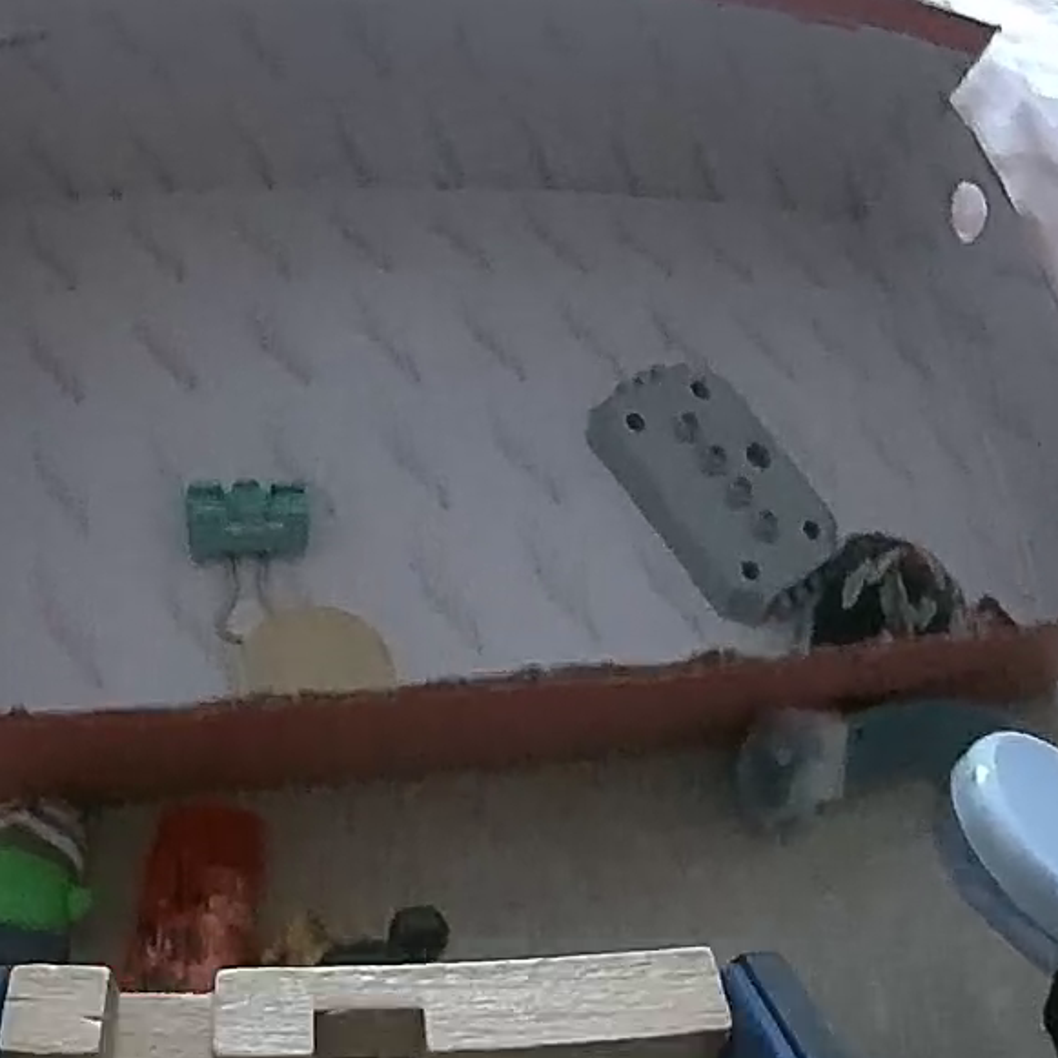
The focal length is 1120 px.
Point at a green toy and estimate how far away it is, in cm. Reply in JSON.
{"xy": [22, 885], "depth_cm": 18.0}
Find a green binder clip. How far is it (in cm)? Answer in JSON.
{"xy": [239, 525], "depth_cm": 23.2}
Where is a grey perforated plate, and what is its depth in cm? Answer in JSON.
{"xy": [712, 488], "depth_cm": 25.5}
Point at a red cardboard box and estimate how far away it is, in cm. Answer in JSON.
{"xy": [523, 725], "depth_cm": 20.1}
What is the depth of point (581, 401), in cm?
26.5
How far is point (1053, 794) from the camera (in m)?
0.144
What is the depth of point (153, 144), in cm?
25.8
